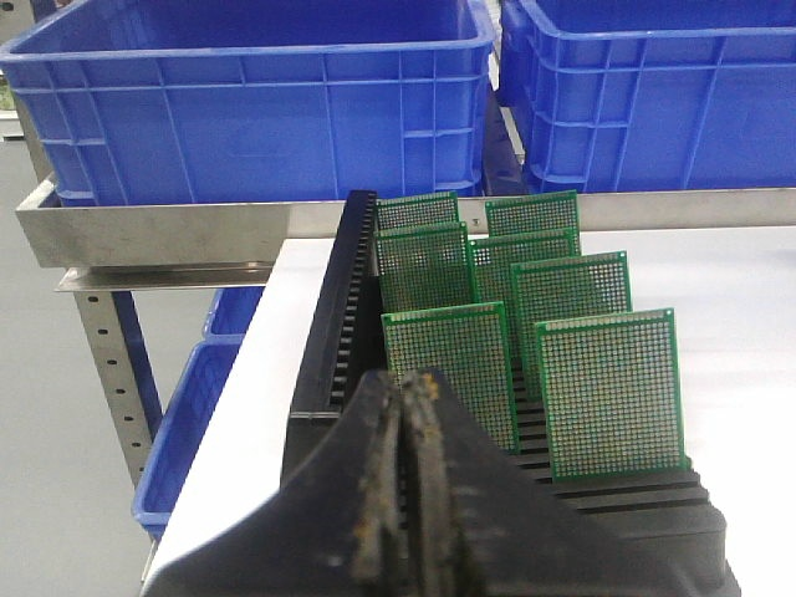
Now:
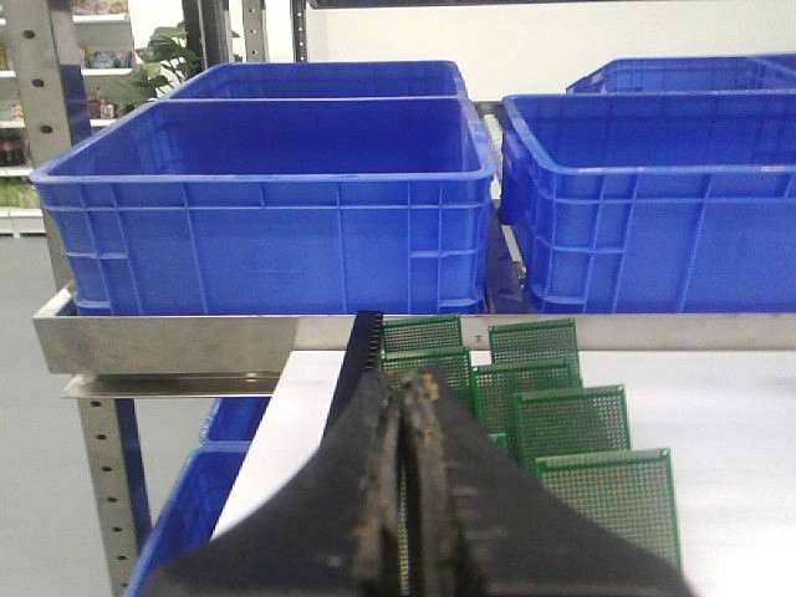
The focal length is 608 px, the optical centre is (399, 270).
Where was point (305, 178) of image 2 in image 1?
[288, 50]
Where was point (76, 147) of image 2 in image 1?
[40, 24]
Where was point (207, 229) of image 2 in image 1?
[187, 110]
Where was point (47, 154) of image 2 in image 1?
[10, 33]
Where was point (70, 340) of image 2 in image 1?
[57, 232]
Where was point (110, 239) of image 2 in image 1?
[85, 124]
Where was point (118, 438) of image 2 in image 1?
[120, 332]
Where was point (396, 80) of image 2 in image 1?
out of view
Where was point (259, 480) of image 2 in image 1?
[257, 360]
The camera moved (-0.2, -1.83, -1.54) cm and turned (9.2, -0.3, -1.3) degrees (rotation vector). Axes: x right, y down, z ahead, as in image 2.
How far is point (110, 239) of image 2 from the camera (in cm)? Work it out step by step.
In image 1: (85, 124)
Lens distortion: small
With the camera's turn undone = (85, 124) rotated by (-9.2, 0.3, 1.3) degrees = (99, 218)
Shift in y = 218 - 239 = -21 px
Pixels from centre = 218 - 270 = -52 px
Depth = (focal length * move down - pixels from centre * move ahead) / shift = (608 * (-1.83) - (-52) * (-1.54)) / (-21) = (-1112.64 - 80.08) / (-21) = -1192.72 / (-21) = 56.8 cm
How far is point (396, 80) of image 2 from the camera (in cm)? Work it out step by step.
In image 1: out of view, so can't triangulate
Estimated depth ≈ 108.2 cm
